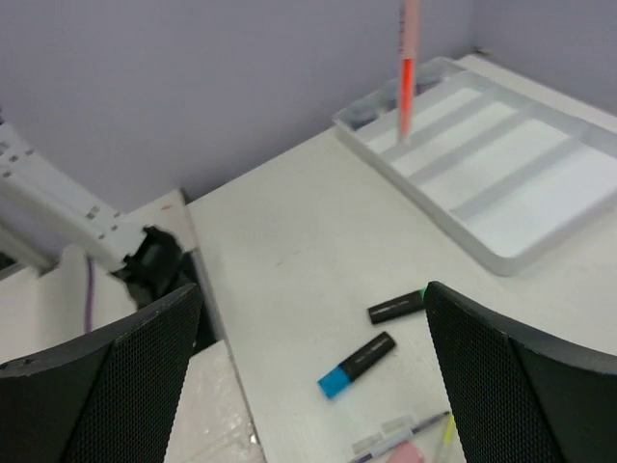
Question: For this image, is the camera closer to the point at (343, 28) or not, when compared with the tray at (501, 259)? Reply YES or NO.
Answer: NO

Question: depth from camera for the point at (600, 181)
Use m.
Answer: Depth: 0.526 m.

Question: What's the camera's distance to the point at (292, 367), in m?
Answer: 0.485 m, roughly.

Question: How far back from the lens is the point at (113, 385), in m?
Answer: Looks like 0.086 m.

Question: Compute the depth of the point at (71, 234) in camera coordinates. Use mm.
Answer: Somewhere near 425 mm.

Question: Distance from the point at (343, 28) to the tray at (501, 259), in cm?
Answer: 53.3 cm or so.

